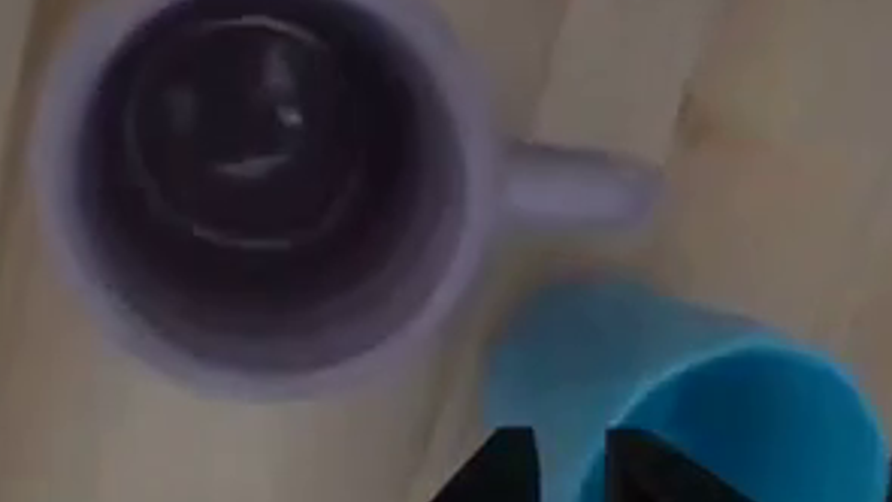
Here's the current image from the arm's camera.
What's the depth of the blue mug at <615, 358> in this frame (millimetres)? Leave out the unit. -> 240
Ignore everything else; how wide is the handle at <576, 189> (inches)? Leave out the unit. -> 0.6
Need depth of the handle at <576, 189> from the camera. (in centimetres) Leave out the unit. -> 20.1
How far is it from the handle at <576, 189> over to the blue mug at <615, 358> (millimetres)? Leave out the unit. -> 55
